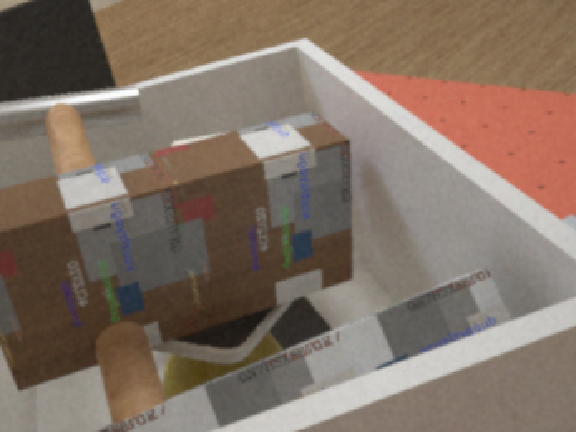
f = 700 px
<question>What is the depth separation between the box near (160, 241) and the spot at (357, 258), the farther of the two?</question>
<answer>27.9 centimeters</answer>
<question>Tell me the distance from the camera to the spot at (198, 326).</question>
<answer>34.9 centimeters</answer>
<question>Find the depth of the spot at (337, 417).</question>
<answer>23.3 centimeters</answer>
